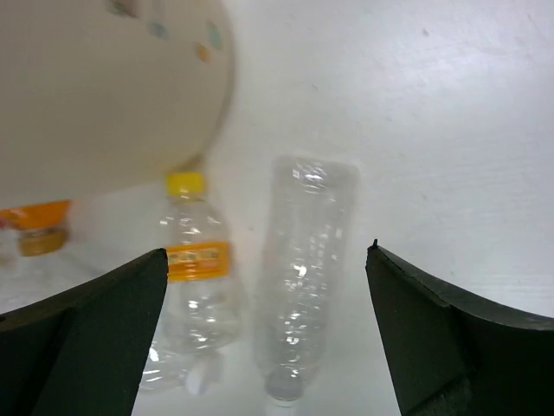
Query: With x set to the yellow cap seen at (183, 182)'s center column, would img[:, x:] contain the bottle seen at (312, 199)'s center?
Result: Yes
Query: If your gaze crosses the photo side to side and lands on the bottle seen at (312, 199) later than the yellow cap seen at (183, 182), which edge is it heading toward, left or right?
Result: Right
